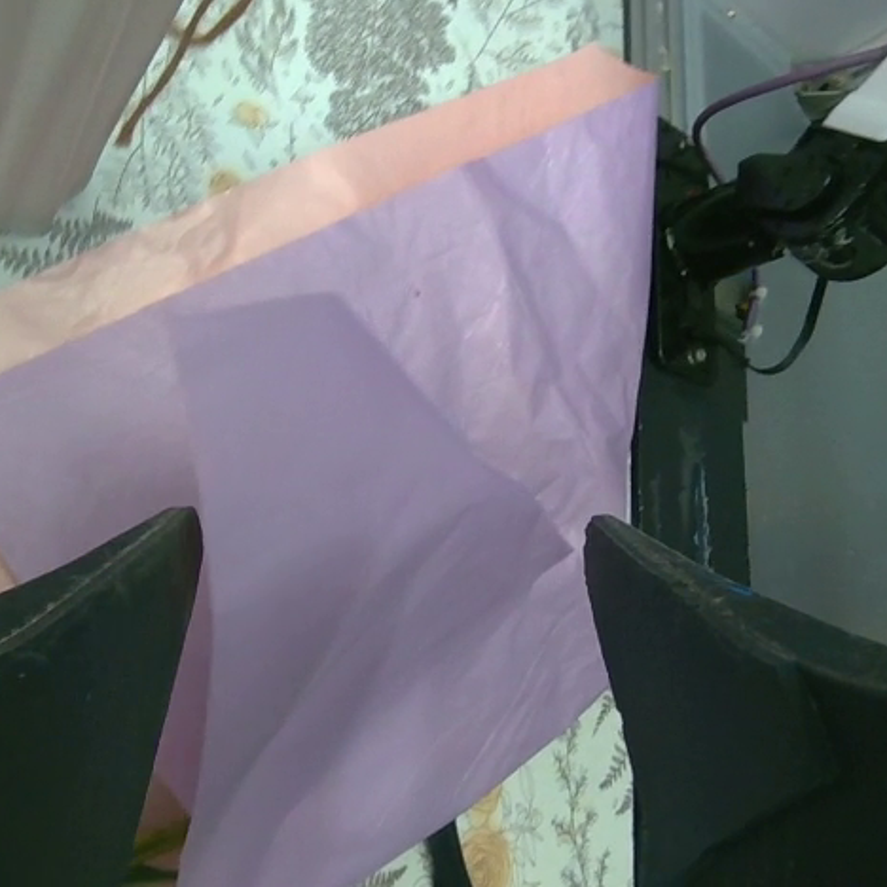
1. Estimate how much forward motion is left before the fingertips draw even with the purple paper seen at (497, 279). I need it in m.
0.263
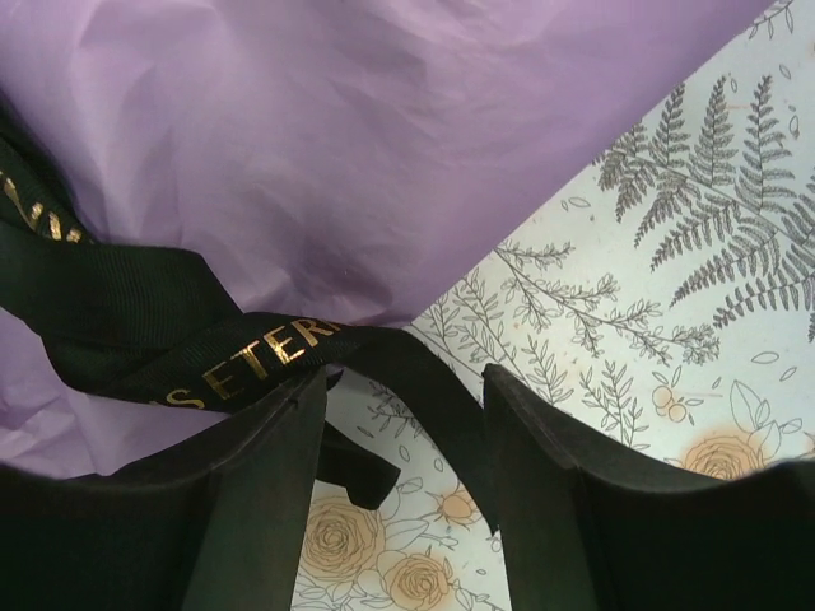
2. Estimate how much forward motion is left before the fingertips draw even with the purple paper seen at (344, 152). I need it in m.
0.032
